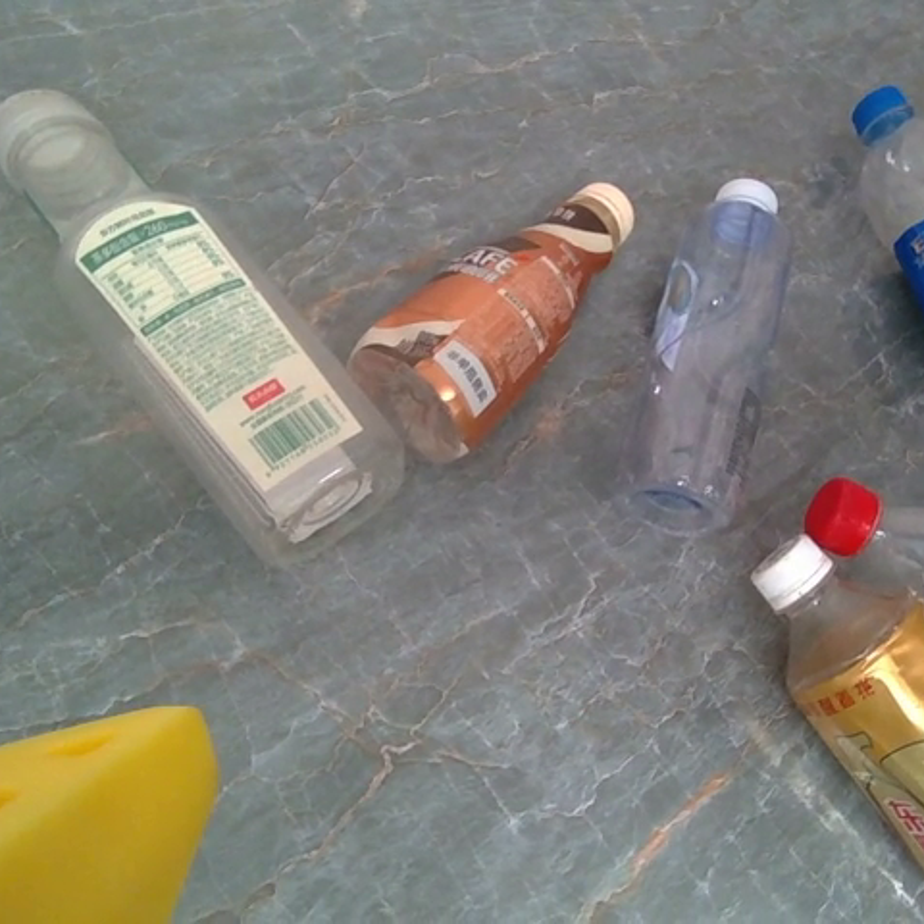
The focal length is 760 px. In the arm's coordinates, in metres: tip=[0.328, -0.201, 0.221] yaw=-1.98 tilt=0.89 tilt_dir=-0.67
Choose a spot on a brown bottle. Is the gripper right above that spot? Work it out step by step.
Brown bottle: at (453, 357)
Where the gripper would land: (422, 770)
Offset right in the image ~ -0.005 m (as if seen from straight overhead; perspective puts the point's pixel right of the landing spot)
Offset up in the image ~ 0.137 m
Image right, in the arm's axes = (cos(yaw), sin(yaw)) = (cos(-1.98), sin(-1.98)) = (-0.398, -0.917)
Image up, in the arm's axes = (-sin(yaw), cos(yaw)) = (0.917, -0.398)
Move = offset right * image right + offset up * image up = -0.005 * (-0.398, -0.917) + 0.137 * (0.917, -0.398) = (0.128, -0.050) m
New position = tip + move = (0.328, -0.201) + (0.128, -0.050) = (0.456, -0.251) m
Distance to move = sqrt(0.128**2 + (-0.050)**2) = 0.137 m
Lined up (within 0.02 m)? 0.137 >= 0.02, so no
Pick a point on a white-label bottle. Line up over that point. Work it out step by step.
White-label bottle: at (293, 453)
Where the gripper would land: (422, 770)
Offset right in the image ~ -0.053 m
Offset up in the image ~ 0.092 m
Image right, in the arm's axes = (cos(yaw), sin(yaw)) = (cos(-1.98), sin(-1.98)) = (-0.398, -0.917)
Image up, in the arm's axes = (-sin(yaw), cos(yaw)) = (0.917, -0.398)
Move = offset right * image right + offset up * image up = -0.053 * (-0.398, -0.917) + 0.092 * (0.917, -0.398) = (0.105, 0.012) m
New position = tip + move = (0.328, -0.201) + (0.105, 0.012) = (0.433, -0.189) m
Distance to move = sqrt(0.105**2 + 0.012**2) = 0.106 m
Lined up already (within 0.02 m)? 0.106 >= 0.02, so no
